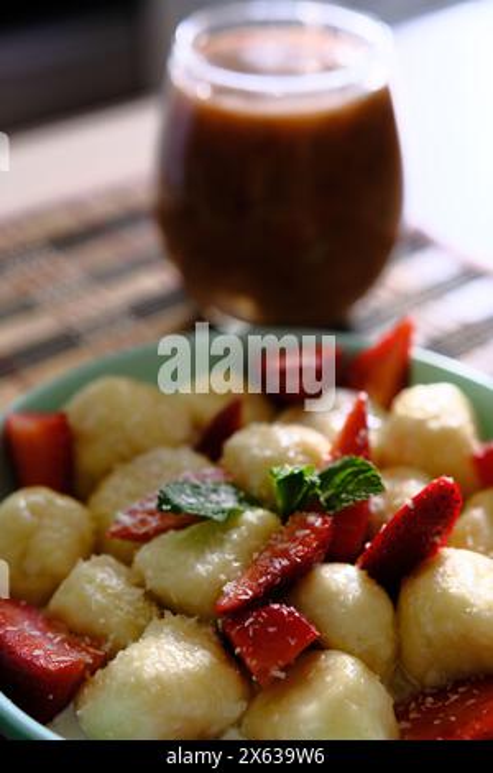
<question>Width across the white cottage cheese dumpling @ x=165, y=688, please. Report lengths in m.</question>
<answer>~0.029 m.</answer>
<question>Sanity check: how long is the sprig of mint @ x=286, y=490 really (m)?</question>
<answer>~0.043 m.</answer>
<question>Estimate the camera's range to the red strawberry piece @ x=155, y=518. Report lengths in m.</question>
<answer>~0.351 m.</answer>
